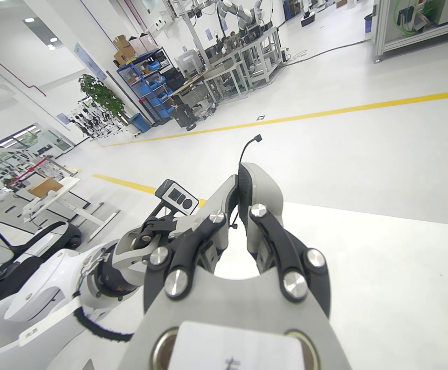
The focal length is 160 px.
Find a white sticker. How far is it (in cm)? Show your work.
Pixel: (203, 346)
Edges: (174, 345), (300, 345)
Size in pixels = 300 - 174 = 126 px
Real size ≈ 3.6 cm
Depth = focal length · real size / size in pixels = 160 · 3.6 / 126 = 4.6 cm
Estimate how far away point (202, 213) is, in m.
0.09
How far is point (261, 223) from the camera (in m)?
0.08
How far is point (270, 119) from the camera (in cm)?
233.6
